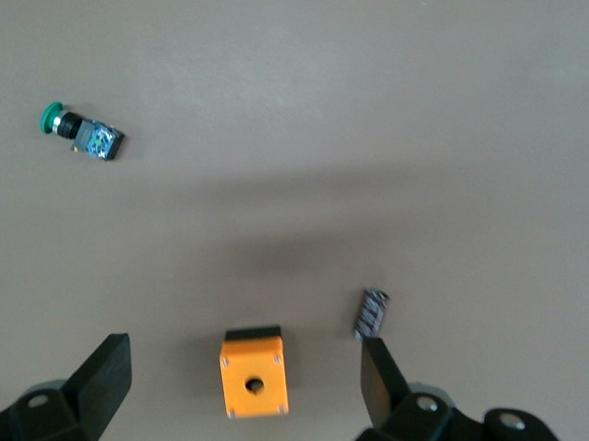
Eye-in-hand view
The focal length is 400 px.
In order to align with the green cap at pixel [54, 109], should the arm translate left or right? Going by the photo, left.
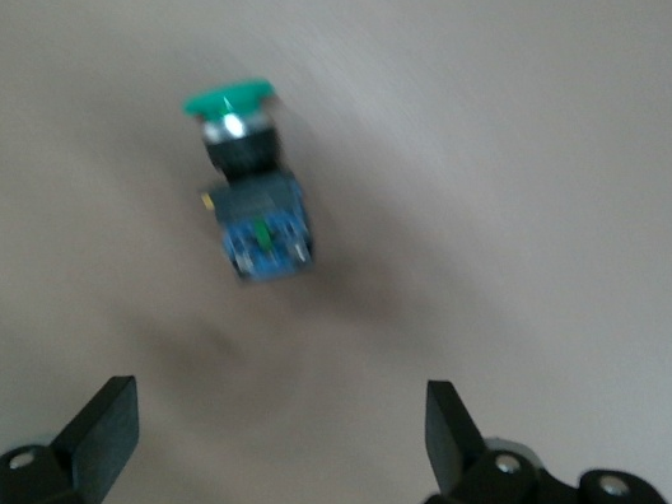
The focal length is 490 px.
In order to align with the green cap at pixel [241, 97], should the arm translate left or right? Going by the photo, left.
